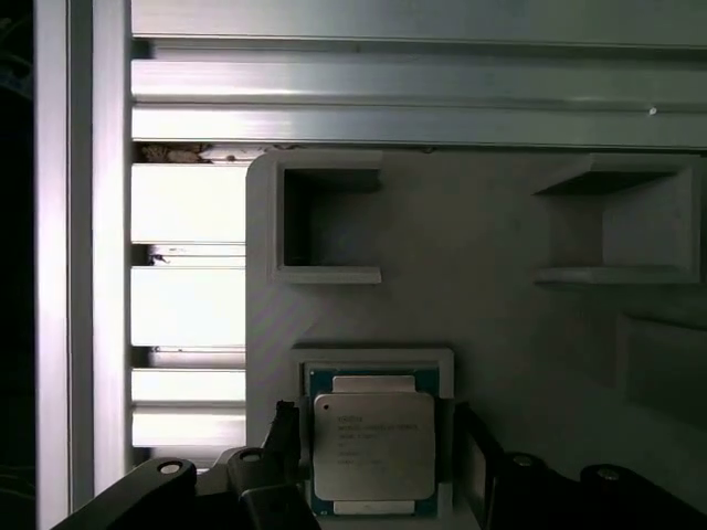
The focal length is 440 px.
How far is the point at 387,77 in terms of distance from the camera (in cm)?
16.9

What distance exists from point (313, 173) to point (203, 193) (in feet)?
0.190

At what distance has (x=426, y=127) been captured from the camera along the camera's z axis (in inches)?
6.68

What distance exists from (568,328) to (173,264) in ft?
0.507

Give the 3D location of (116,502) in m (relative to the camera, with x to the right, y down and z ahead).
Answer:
(-0.046, 0.045, 0.084)

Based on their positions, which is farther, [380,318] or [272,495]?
[380,318]

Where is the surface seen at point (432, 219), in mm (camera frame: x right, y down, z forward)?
(30, -20, 164)

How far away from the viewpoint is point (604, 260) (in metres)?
0.164

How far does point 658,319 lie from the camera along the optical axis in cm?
16.6

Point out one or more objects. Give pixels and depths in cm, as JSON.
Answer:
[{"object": "cpu", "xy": [372, 463], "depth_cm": 15.0}, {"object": "grey fixture tray", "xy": [486, 297], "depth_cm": 16.4}]

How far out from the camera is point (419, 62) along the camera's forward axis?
0.170 meters

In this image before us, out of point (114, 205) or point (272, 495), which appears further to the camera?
point (114, 205)

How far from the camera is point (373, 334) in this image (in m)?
0.164

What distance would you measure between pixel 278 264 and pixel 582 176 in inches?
3.79

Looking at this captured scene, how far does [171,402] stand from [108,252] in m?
0.064

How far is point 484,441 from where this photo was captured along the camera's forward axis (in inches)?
4.75

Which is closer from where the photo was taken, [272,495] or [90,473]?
[272,495]

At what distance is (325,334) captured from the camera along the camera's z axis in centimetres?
16.4
